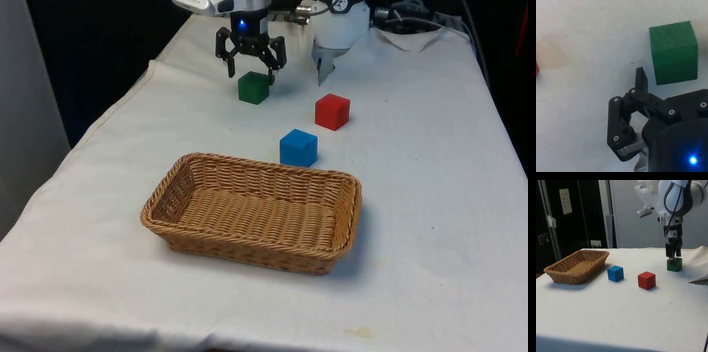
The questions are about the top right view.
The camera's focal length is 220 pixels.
will need to grip the green block @ <674, 52>, how wide is it
Measure in mm.
Answer: 47
Sanity check: how long is the green block @ <674, 52> really in mm?
Answer: 67
